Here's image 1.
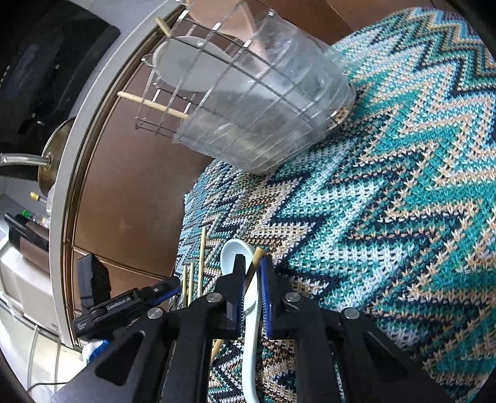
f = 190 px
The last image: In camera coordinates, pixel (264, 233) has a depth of 15.9 centimeters.
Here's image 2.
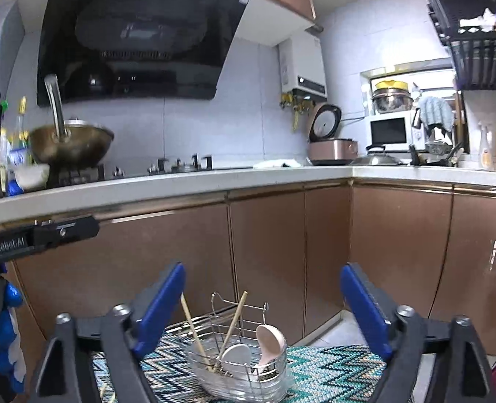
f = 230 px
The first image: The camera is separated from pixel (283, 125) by 12.8 centimeters.
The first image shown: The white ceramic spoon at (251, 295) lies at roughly 13.3 centimeters from the camera.
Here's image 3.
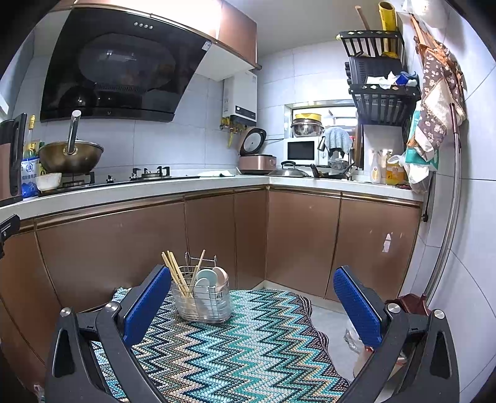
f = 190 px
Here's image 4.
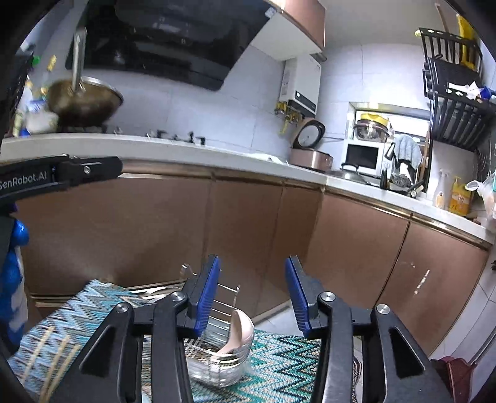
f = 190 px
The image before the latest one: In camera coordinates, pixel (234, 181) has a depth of 90.4 centimeters.
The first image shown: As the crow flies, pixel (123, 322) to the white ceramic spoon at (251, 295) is 17.6 centimeters.
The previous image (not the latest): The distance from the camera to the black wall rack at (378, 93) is 66.6 centimeters.
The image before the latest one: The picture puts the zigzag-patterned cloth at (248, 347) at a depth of 34.8 centimeters.
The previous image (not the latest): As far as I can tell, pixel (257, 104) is 171.5 centimeters from the camera.
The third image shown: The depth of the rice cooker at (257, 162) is 152.1 centimeters.
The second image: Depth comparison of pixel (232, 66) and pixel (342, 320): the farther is pixel (232, 66).
